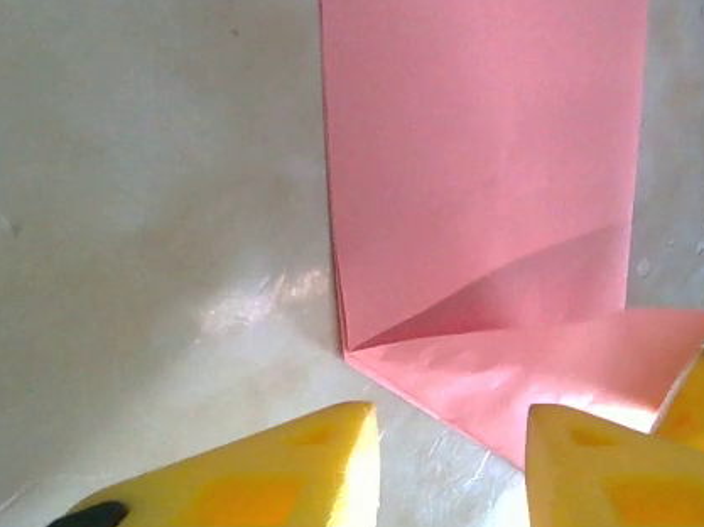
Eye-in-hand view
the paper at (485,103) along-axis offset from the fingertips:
64 mm
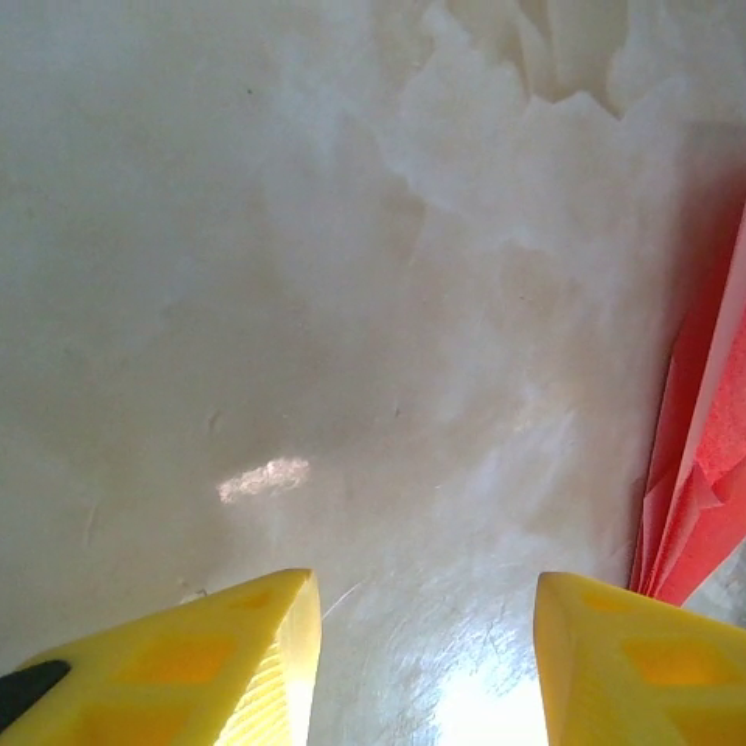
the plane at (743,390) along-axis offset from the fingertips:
114 mm
